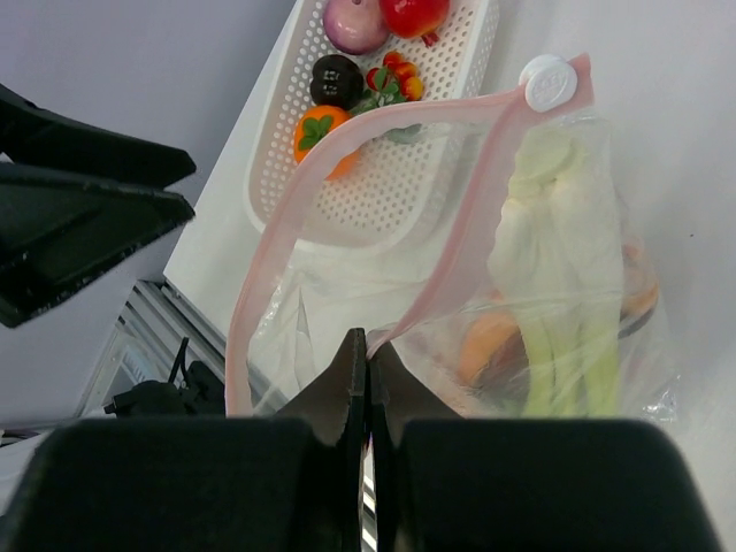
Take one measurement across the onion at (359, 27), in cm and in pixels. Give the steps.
Real size ≈ 7.2 cm
Edge pixels: (324, 27), (386, 27)
Size in the image = 386 - 324 = 62 px
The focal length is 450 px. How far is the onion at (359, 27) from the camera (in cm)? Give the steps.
Distance from the camera = focal length × real size / size in the image = 450 × 7.2 / 62 = 52.3 cm
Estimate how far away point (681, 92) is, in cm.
38.0
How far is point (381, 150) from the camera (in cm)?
52.8
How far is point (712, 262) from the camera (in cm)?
35.2
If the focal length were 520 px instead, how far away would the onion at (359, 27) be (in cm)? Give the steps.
Distance from the camera = focal length × real size / size in the image = 520 × 7.2 / 62 = 60.4 cm
